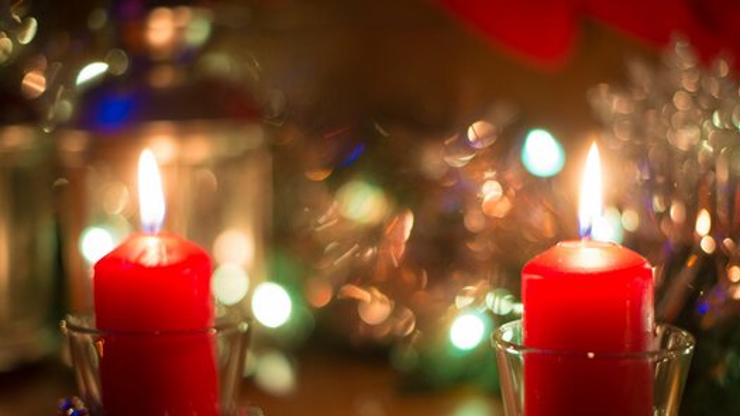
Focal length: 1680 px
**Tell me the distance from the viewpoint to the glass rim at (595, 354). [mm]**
about 590 mm

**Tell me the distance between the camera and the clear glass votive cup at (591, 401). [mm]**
about 595 mm

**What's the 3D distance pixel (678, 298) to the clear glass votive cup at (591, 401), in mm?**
about 123 mm

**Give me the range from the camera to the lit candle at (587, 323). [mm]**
about 592 mm

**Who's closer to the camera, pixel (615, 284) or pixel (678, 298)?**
pixel (615, 284)

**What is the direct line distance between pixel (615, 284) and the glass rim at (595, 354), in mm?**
about 26 mm

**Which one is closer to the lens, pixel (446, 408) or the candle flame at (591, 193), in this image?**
the candle flame at (591, 193)

